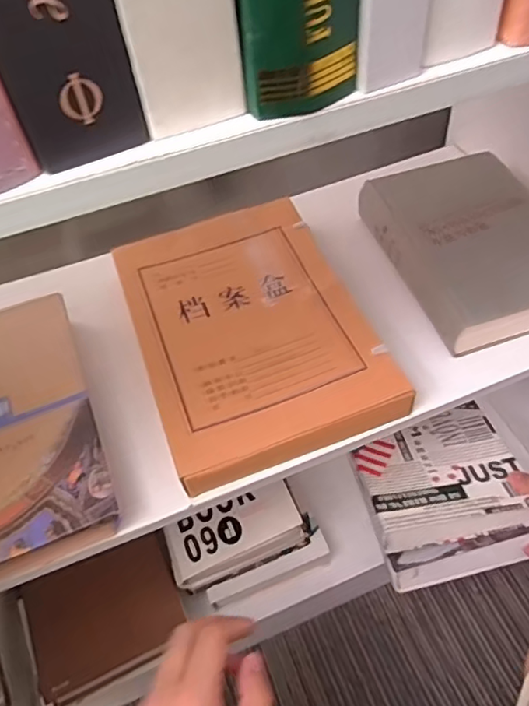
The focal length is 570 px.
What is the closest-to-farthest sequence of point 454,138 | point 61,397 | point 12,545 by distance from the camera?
point 12,545 < point 61,397 < point 454,138

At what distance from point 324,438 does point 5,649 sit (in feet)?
1.590

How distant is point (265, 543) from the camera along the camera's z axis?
68.6cm

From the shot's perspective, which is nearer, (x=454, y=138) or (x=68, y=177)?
(x=68, y=177)

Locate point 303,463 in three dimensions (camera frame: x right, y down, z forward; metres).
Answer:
(0.035, 0.100, 0.512)

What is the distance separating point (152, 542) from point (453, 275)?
1.611 feet

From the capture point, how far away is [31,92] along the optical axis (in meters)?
0.203

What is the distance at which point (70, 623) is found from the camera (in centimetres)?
67.2

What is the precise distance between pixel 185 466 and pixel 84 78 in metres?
0.336

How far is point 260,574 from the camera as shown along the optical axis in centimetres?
75.7

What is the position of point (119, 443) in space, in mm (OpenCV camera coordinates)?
(-139, 88, 555)

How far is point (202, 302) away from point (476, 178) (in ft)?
1.132

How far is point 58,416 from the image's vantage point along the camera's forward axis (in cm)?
52.0

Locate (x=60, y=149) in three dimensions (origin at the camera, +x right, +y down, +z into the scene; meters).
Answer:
(-0.078, -0.077, 0.222)

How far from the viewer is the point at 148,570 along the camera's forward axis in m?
0.717

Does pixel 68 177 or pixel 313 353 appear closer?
pixel 68 177

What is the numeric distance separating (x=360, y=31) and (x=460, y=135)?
0.606 meters

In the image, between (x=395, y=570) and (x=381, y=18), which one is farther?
(x=395, y=570)

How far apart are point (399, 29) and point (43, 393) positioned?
436 mm

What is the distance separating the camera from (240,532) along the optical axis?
689mm

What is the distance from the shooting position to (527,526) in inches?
25.27

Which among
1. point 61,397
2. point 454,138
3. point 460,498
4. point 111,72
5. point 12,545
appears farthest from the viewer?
point 454,138

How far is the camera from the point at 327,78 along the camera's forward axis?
232 mm
